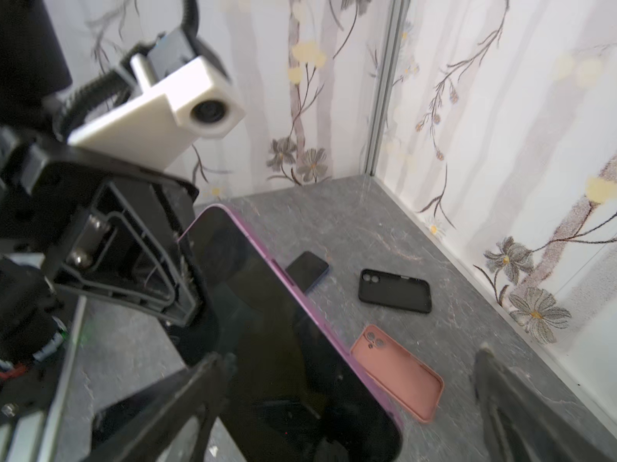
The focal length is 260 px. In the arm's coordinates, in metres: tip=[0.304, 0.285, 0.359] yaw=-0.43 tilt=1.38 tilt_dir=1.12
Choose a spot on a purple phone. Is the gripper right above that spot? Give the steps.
Purple phone: pixel (307, 408)
Going straight down, the gripper lands at: (335, 413)
Offset right in the picture: about -0.013 m
Offset up in the picture: about 0.004 m
Picture right, in the arm's axes = (cos(yaw), sin(yaw)) = (cos(-0.43), sin(-0.43)) = (0.909, -0.417)
Picture up, in the arm's axes = (-sin(yaw), cos(yaw)) = (0.417, 0.909)
Move = offset right * picture right + offset up * picture up = -0.013 * (0.909, -0.417) + 0.004 * (0.417, 0.909) = (-0.010, 0.009) m
Goal = tip + move = (0.304, 0.285) + (-0.010, 0.009) = (0.294, 0.294) m
Length of the move = sqrt((-0.010)^2 + 0.009^2) = 0.013 m
Lined up (within 0.02 m)? 0.013 < 0.02, so yes
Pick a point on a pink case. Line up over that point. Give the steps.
Pink case: pixel (312, 312)
Going straight down, the gripper lands at: (335, 413)
Offset right in the picture: about -0.014 m
Offset up in the picture: about 0.032 m
Picture right, in the arm's axes = (cos(yaw), sin(yaw)) = (cos(-0.43), sin(-0.43)) = (0.909, -0.417)
Picture up, in the arm's axes = (-sin(yaw), cos(yaw)) = (0.417, 0.909)
Move = offset right * picture right + offset up * picture up = -0.014 * (0.909, -0.417) + 0.032 * (0.417, 0.909) = (0.001, 0.035) m
Goal = tip + move = (0.304, 0.285) + (0.001, 0.035) = (0.305, 0.320) m
Length of the move = sqrt(0.001^2 + 0.035^2) = 0.035 m
Already lined up (within 0.02 m)? 0.035 >= 0.02, so no
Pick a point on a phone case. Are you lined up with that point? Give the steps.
Phone case: pixel (415, 385)
Going straight down, the gripper lands at: (335, 413)
Offset right in the picture: about 0.149 m
Offset up in the picture: about 0.132 m
Picture right, in the arm's axes = (cos(yaw), sin(yaw)) = (cos(-0.43), sin(-0.43)) = (0.909, -0.417)
Picture up, in the arm's axes = (-sin(yaw), cos(yaw)) = (0.417, 0.909)
Move = offset right * picture right + offset up * picture up = 0.149 * (0.909, -0.417) + 0.132 * (0.417, 0.909) = (0.190, 0.058) m
Goal = tip + move = (0.304, 0.285) + (0.190, 0.058) = (0.494, 0.343) m
Length of the move = sqrt(0.190^2 + 0.058^2) = 0.199 m
Lined up (within 0.02 m)? 0.199 >= 0.02, so no
